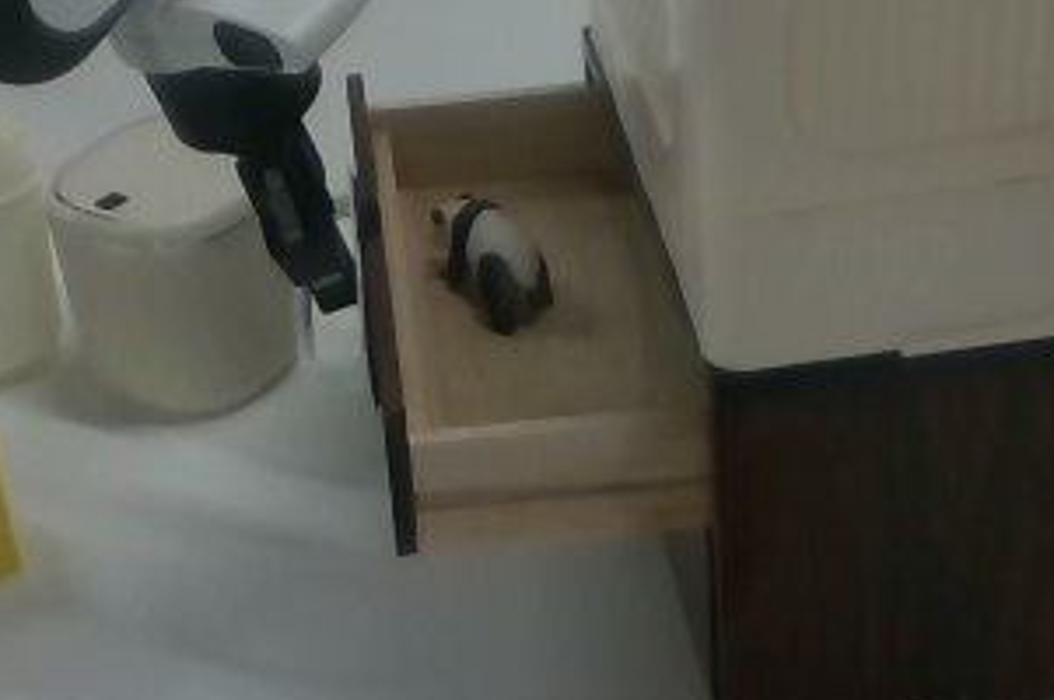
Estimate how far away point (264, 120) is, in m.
0.944
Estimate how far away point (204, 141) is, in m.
0.953
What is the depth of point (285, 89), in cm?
94.1
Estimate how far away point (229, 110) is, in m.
0.936
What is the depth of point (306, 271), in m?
1.001
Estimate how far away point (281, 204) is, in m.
0.961
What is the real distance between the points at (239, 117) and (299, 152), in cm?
5.1
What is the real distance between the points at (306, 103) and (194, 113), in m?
0.052
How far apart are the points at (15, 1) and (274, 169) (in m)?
0.201
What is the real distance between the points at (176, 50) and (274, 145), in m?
0.074
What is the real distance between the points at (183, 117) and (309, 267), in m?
0.102
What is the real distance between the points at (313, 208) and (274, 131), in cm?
6.6
